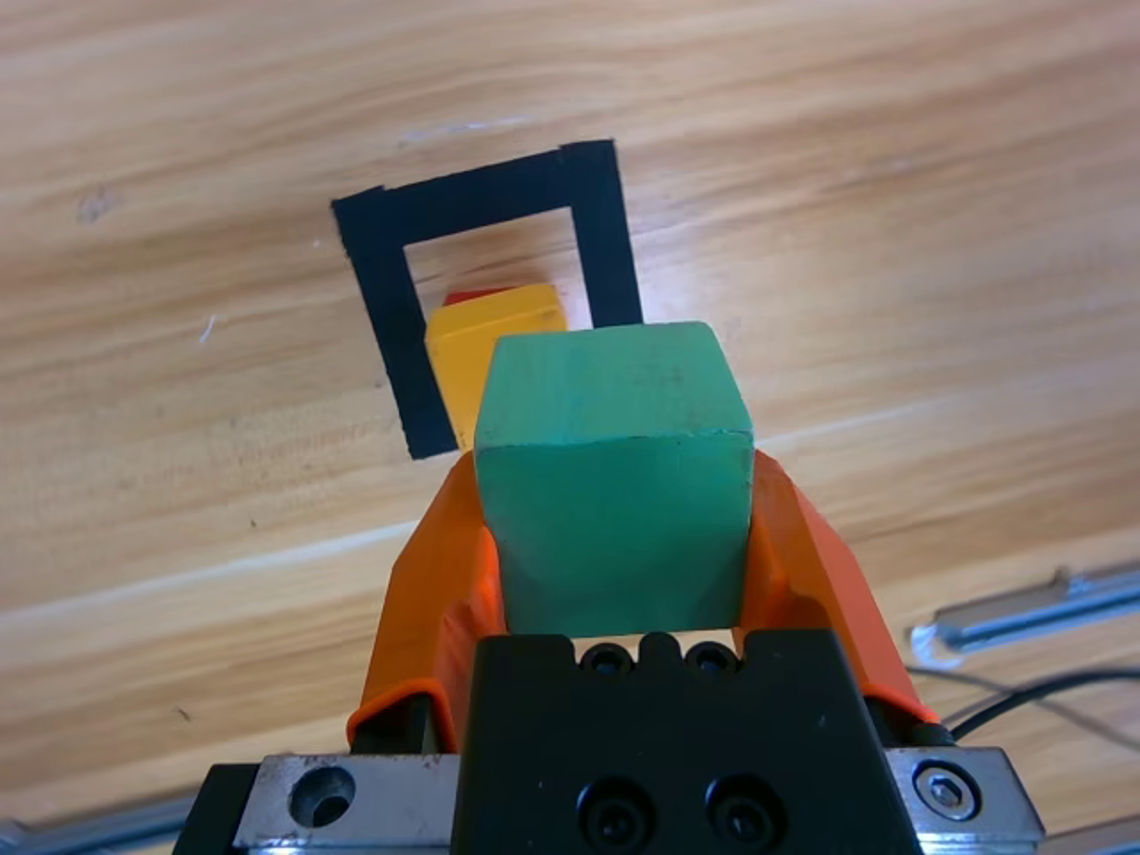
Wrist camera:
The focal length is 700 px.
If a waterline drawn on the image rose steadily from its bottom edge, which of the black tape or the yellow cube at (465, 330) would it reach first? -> the yellow cube
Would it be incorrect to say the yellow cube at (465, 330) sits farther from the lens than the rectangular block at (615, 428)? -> no
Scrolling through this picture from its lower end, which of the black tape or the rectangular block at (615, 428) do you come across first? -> the rectangular block
